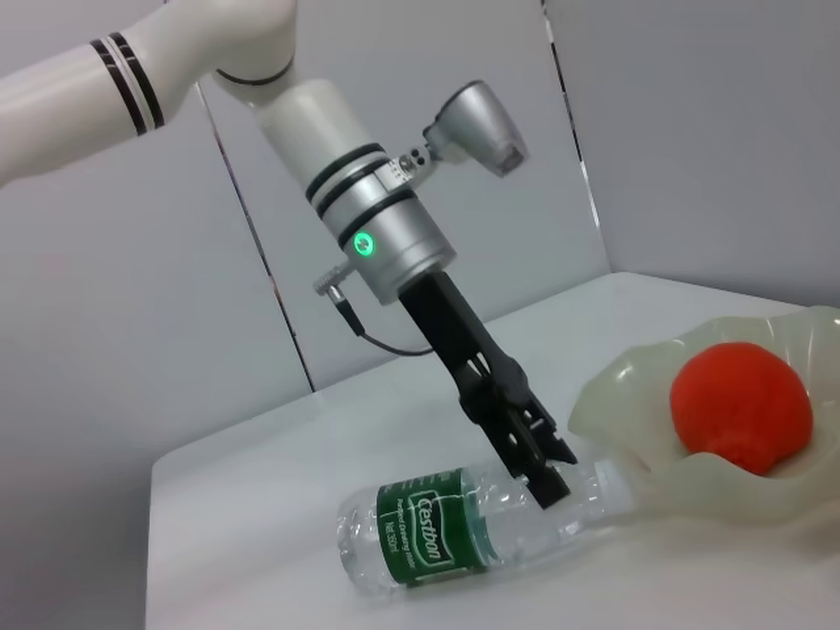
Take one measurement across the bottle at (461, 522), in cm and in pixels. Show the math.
Physical size ≈ 18.1 cm
Edges: (338, 549), (627, 486)
Apparent size = √((627 − 338)² + (549 − 486)²) = 296 px
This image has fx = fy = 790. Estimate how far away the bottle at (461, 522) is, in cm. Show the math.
Depth = focal length × physical size ÷ apparent size = 790 × 18.1 ÷ 296 = 48.3 cm
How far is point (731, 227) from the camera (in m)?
0.79
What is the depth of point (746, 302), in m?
0.78
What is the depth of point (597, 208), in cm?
99.1
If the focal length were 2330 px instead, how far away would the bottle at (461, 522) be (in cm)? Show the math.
Depth = focal length × physical size ÷ apparent size = 2330 × 18.1 ÷ 296 = 142.5 cm
